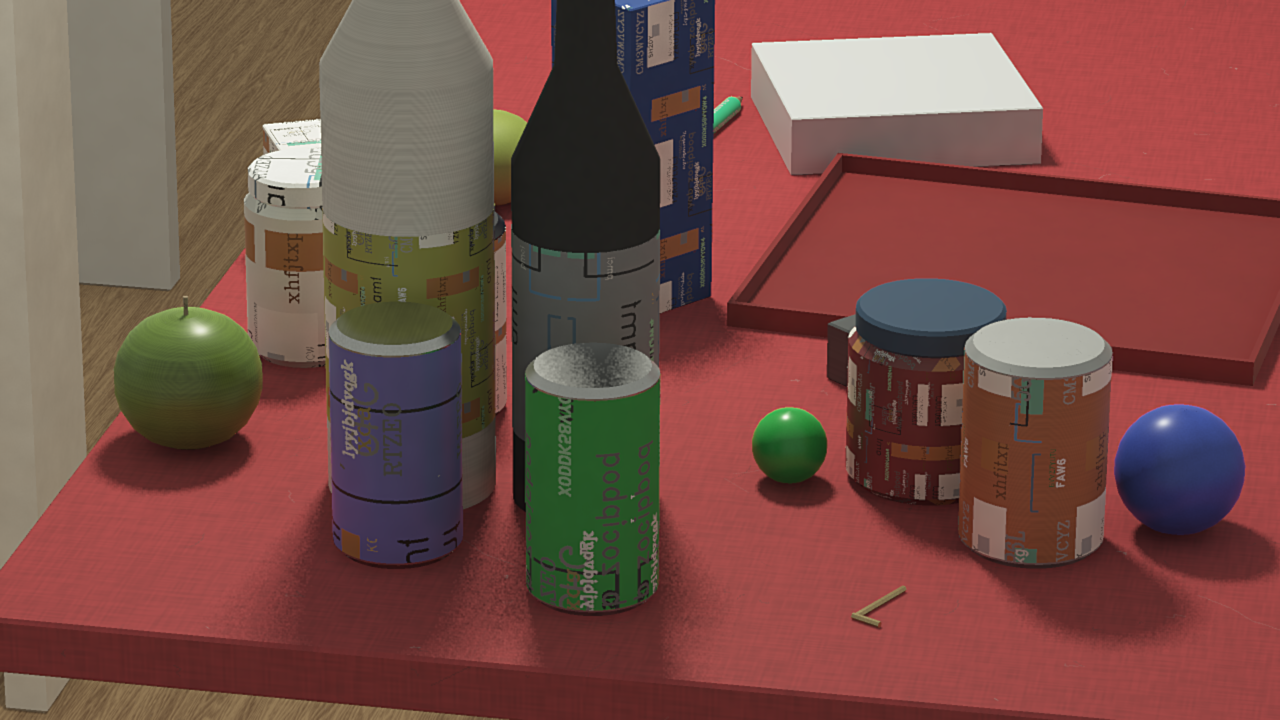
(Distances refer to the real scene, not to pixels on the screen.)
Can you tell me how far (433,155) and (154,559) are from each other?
249 mm

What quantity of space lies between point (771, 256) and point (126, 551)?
51.6 cm

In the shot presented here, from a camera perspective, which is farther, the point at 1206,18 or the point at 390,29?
the point at 1206,18

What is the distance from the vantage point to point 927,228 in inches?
108.65

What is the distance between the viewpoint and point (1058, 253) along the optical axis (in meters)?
2.723

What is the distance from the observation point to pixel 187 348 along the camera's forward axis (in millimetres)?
2417

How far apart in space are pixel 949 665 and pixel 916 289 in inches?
10.38

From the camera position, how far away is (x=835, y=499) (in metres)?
2.401

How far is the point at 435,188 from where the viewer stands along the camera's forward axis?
2.311 metres

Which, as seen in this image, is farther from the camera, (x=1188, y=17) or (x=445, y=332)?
(x=1188, y=17)

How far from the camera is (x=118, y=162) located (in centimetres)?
489.0

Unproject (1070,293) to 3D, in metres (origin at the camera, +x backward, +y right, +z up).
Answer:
(-2.663, 0.249, 0.038)

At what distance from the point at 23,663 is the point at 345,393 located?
207 millimetres

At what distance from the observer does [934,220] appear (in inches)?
109.14

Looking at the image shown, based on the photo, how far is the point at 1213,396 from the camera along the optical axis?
99.65 inches

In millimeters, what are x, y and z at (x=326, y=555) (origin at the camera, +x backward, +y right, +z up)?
(-2333, -159, -99)

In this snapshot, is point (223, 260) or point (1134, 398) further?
point (223, 260)

